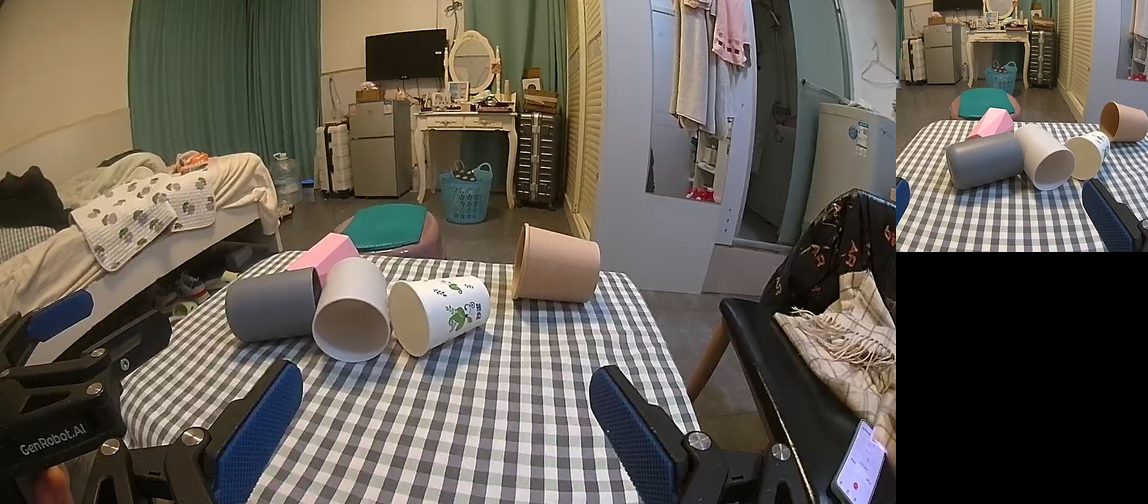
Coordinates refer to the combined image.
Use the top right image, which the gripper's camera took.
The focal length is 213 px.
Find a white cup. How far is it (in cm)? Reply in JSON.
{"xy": [1046, 161], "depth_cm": 27.5}
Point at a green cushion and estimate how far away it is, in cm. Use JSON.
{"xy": [987, 101], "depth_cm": 78.1}
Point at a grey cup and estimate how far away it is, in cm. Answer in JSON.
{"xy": [984, 164], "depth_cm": 28.7}
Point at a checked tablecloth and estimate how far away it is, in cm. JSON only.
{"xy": [996, 235], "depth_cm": 22.6}
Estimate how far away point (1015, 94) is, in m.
2.373
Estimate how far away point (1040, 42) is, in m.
2.318
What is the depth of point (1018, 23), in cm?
251.0
